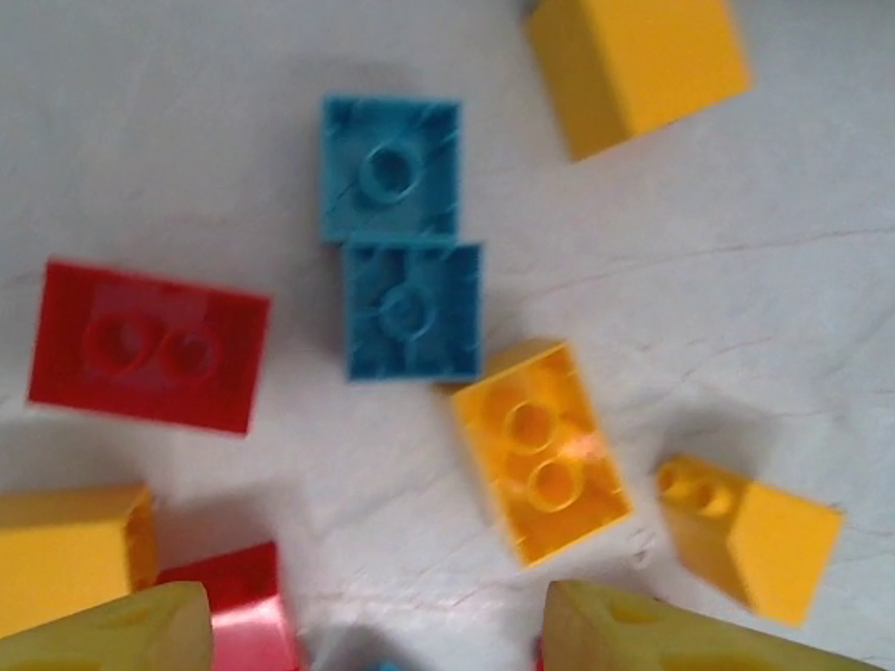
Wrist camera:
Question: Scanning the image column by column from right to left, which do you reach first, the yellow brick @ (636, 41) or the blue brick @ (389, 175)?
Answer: The yellow brick

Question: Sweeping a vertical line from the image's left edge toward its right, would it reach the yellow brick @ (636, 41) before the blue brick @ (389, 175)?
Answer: No

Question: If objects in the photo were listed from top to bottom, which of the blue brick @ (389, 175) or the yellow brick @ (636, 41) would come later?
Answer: The blue brick

